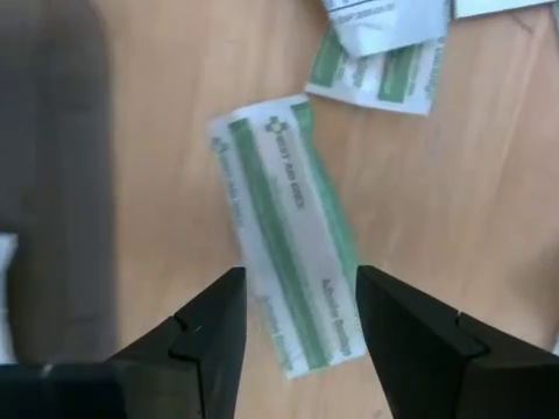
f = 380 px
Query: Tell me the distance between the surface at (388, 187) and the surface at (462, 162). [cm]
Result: 2.3 cm
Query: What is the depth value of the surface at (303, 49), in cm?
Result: 10.7 cm
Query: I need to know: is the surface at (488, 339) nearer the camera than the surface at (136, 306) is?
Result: yep
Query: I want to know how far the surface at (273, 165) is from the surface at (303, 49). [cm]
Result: 3.4 cm
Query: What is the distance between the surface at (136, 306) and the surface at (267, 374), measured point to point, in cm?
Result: 4.9 cm
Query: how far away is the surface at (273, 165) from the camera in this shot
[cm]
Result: 11.1 cm
